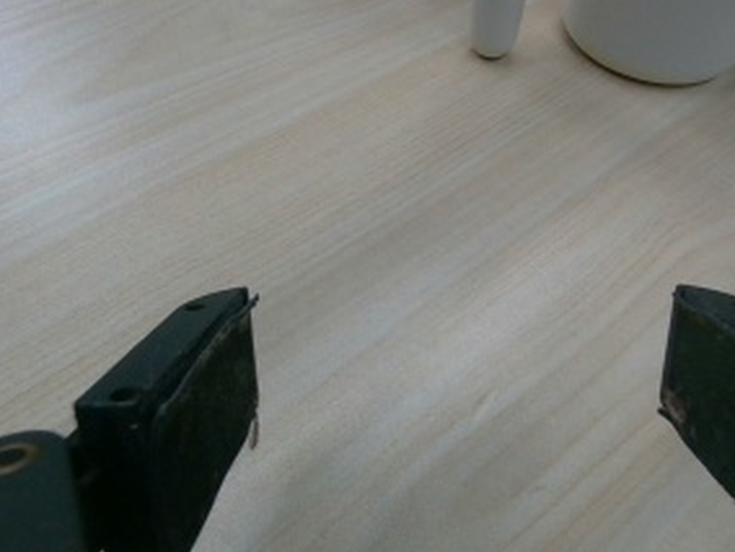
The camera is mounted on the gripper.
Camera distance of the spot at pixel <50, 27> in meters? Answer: 0.222 metres
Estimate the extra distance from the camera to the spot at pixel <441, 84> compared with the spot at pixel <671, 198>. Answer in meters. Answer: 0.032 metres
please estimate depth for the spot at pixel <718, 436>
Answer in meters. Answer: 0.078 metres
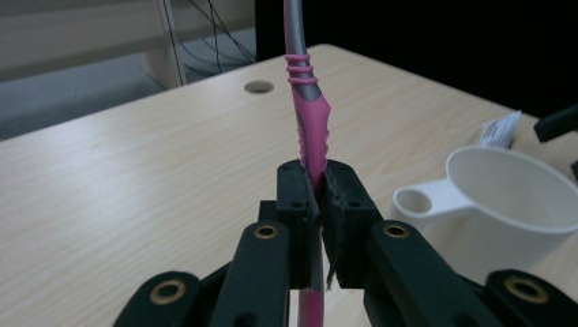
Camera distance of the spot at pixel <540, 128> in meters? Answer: 0.300 metres
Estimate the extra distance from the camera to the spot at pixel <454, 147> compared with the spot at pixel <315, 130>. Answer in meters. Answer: 0.284 metres
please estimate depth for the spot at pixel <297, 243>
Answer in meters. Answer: 0.078 metres
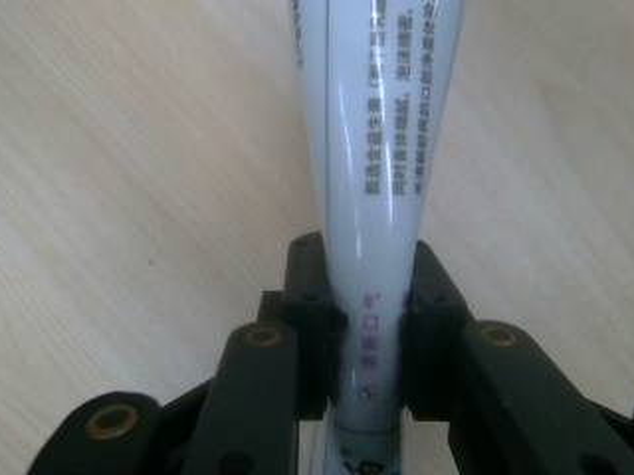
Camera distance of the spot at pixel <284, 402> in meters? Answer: 0.055 metres
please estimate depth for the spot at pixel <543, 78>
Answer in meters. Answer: 0.142 metres
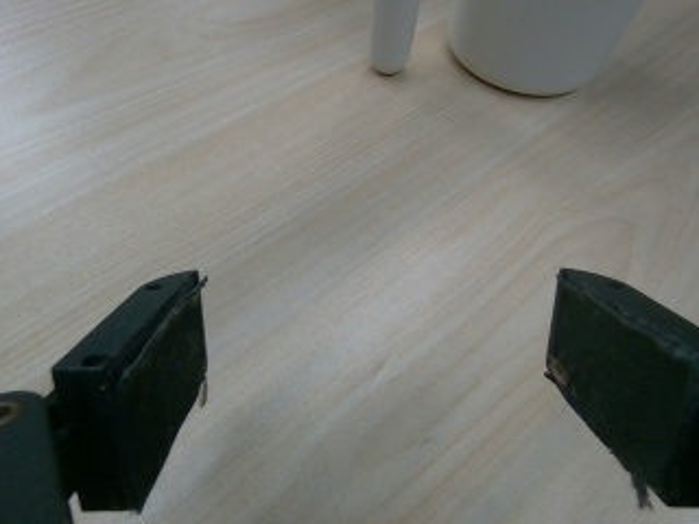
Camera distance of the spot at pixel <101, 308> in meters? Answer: 0.139 metres
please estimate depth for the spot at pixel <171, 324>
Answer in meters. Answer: 0.081 metres
